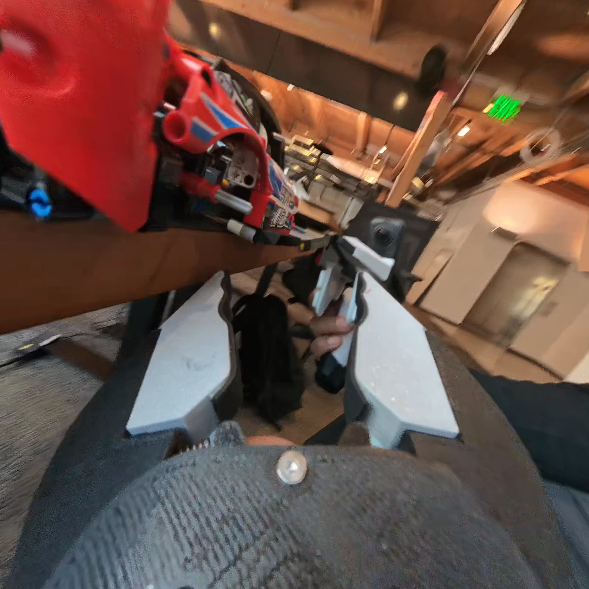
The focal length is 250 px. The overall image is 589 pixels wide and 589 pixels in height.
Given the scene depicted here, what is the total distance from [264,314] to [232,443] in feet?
2.591

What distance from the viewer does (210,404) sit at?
6.6 centimetres

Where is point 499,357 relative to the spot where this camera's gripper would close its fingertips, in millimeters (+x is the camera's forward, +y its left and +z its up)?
(4010, -3449, -1082)

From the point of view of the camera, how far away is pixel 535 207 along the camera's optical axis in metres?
4.925

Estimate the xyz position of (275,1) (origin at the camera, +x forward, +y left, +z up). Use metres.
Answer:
(3.425, 0.257, 4.059)

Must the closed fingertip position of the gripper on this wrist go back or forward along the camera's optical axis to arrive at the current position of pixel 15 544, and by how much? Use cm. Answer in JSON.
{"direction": "forward", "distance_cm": 28.8}

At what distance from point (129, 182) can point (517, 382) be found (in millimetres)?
409

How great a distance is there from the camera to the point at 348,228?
1.493 m

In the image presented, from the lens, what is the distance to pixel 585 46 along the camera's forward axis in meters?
2.579

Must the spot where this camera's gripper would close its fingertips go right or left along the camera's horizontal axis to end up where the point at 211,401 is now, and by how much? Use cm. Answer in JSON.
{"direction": "left", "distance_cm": 2.2}

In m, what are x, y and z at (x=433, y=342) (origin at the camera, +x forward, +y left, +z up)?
(0.084, -0.048, -0.016)

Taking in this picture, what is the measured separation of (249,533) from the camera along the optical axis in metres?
0.042

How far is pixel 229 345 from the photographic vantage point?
8.3 cm

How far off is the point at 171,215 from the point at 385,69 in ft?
15.159

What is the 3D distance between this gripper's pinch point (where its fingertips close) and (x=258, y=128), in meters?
0.076

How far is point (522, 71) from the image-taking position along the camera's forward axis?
10.001 ft

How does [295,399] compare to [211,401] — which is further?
[295,399]

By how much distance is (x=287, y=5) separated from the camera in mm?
3391

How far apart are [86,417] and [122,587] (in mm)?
39

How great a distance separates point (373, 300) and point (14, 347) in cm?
114.5

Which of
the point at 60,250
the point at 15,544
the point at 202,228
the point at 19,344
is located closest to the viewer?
the point at 60,250

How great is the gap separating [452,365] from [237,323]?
81.0 centimetres

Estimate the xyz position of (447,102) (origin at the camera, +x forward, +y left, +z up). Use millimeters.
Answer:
(3286, -2029, 2559)

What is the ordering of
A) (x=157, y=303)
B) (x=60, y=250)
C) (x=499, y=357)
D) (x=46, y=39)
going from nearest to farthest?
1. (x=46, y=39)
2. (x=60, y=250)
3. (x=157, y=303)
4. (x=499, y=357)

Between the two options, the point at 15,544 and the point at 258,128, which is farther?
the point at 15,544

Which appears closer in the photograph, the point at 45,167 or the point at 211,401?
the point at 45,167

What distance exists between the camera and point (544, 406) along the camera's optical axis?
0.858 ft
